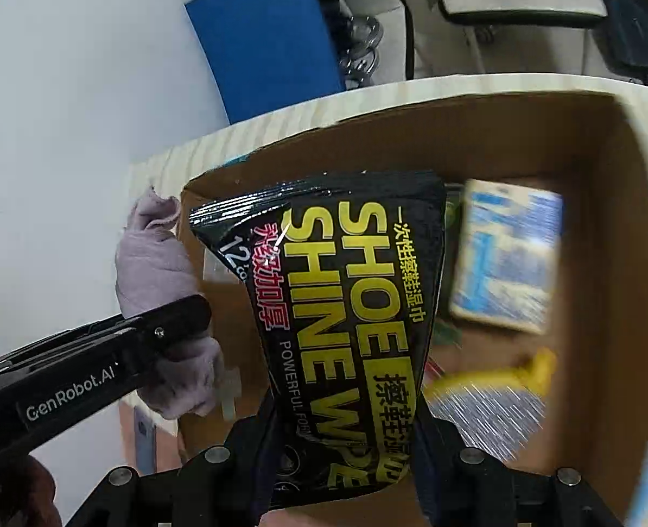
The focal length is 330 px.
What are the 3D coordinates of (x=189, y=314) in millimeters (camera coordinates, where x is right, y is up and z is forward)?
(-69, -24, 159)

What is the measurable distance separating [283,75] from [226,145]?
369 millimetres

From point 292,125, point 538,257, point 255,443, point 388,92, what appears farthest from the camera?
point 292,125

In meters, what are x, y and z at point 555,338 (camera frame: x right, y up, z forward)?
(0.167, -0.050, 0.196)

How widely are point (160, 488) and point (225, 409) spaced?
0.244 m

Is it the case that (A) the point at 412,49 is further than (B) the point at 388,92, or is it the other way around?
(A) the point at 412,49

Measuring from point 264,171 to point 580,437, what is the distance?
1.062 ft

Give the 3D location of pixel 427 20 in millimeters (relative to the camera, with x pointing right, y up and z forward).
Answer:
(361, 920, 962)

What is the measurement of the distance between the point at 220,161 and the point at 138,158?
0.294 meters

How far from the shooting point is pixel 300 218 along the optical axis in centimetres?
9.1

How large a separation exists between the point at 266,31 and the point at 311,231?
2.466 feet

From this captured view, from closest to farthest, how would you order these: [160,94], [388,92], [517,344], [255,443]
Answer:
1. [255,443]
2. [517,344]
3. [388,92]
4. [160,94]

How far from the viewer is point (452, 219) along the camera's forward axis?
0.766 feet

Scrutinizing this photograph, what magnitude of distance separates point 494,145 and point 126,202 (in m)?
0.626

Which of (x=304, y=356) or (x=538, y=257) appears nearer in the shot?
(x=304, y=356)

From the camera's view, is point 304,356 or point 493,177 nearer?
point 304,356

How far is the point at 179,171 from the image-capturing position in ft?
1.568

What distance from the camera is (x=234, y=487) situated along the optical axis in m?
0.062

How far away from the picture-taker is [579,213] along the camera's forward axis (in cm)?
19.3

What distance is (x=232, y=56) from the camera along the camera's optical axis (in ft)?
2.189

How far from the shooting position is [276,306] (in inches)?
3.55

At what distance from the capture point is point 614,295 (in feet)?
0.525

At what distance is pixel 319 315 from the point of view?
8.9 centimetres
